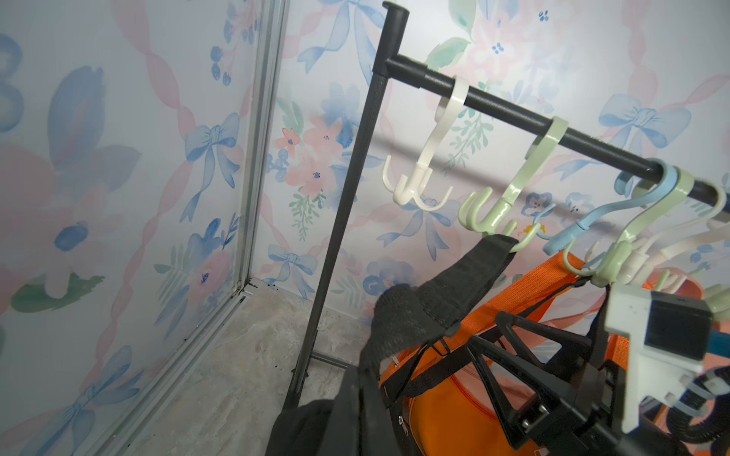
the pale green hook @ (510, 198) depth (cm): 26
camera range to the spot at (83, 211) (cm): 27
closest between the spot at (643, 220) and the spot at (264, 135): spot at (643, 220)
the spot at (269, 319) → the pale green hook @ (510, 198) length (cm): 59
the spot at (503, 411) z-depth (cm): 21
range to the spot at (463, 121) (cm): 50
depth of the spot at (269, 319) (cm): 64
